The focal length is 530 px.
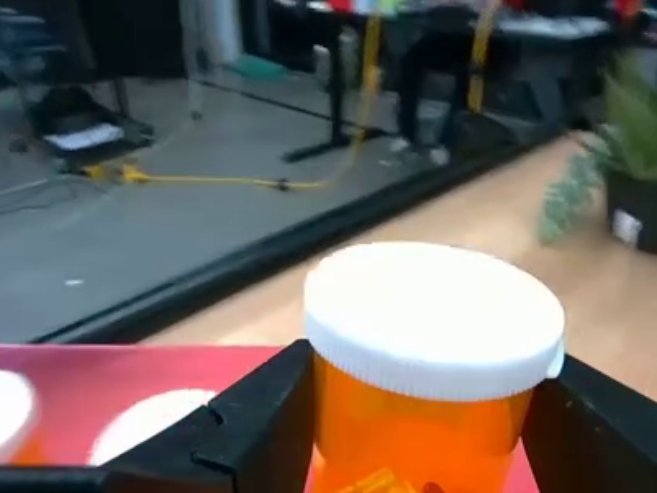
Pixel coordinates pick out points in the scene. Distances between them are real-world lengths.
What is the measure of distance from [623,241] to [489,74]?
1719 millimetres

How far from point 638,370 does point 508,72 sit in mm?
1859

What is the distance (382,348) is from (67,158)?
2914mm

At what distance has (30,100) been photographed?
279.9 cm

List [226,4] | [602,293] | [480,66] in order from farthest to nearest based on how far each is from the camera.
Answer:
[226,4] → [480,66] → [602,293]

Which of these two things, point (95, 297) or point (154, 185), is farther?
point (154, 185)

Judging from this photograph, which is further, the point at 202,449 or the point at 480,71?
the point at 480,71

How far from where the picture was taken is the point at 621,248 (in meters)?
0.38

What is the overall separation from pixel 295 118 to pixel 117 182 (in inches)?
52.14

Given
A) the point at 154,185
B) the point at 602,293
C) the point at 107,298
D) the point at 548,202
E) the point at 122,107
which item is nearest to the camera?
the point at 602,293

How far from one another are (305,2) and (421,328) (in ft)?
8.19

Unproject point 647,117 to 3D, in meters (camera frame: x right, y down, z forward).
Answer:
(0.200, -0.081, 0.326)

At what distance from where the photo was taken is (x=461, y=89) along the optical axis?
2155mm

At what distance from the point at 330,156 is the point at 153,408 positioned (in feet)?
9.03

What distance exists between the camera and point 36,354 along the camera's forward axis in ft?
0.60

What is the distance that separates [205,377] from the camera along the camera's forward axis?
7.29 inches

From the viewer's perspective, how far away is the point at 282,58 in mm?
4408

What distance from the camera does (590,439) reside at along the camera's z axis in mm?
70

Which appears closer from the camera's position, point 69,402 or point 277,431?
point 277,431

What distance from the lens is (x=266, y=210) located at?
89.55 inches

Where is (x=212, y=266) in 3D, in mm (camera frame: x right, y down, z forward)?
(-71, 12, 329)

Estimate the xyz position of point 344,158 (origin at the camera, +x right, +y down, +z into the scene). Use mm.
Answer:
(88, -463, 2820)

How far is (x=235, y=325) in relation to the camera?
0.982 feet
